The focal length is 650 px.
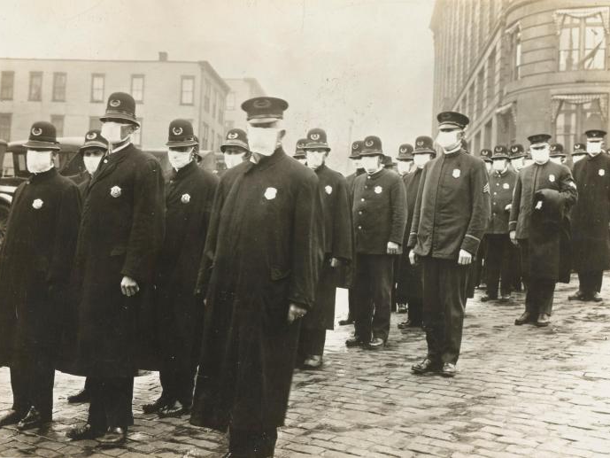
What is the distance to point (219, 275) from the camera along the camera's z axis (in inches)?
169

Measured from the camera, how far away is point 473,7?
141 ft

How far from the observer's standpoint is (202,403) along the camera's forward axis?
4274mm

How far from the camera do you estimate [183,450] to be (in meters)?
4.44

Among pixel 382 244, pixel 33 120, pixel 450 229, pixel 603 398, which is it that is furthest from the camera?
pixel 33 120

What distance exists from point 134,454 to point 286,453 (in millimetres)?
1013

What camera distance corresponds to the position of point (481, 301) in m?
11.3

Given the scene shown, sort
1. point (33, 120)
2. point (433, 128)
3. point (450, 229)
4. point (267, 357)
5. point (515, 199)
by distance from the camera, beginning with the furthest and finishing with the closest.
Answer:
point (433, 128) → point (33, 120) → point (515, 199) → point (450, 229) → point (267, 357)

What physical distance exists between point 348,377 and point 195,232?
2.10 metres

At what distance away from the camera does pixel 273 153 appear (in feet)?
14.5

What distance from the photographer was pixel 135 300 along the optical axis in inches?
187

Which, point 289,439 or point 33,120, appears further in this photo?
point 33,120

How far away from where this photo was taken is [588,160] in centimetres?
1098

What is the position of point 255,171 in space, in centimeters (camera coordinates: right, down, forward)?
(-33, -39, 439)

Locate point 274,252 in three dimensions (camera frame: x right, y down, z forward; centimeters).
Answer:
(-20, 15, 417)

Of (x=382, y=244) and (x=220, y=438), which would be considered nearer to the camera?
(x=220, y=438)

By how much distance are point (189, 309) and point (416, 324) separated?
4.64m

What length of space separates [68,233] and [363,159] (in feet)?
14.1

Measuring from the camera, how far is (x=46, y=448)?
14.6 ft

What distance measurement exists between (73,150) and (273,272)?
608 inches

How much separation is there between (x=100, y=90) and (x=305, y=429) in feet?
154

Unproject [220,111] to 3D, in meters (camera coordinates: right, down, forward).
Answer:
(-7.08, -9.81, 54.41)
